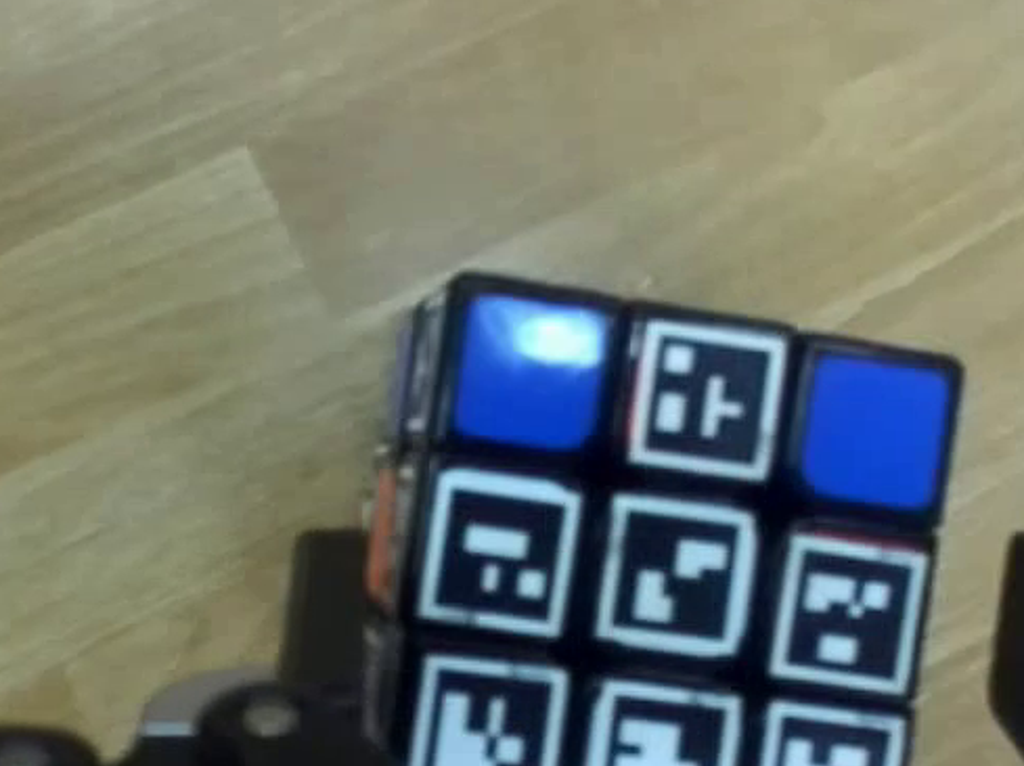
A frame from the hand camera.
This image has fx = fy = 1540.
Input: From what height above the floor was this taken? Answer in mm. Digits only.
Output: 210
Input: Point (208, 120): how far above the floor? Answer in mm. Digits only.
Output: 0
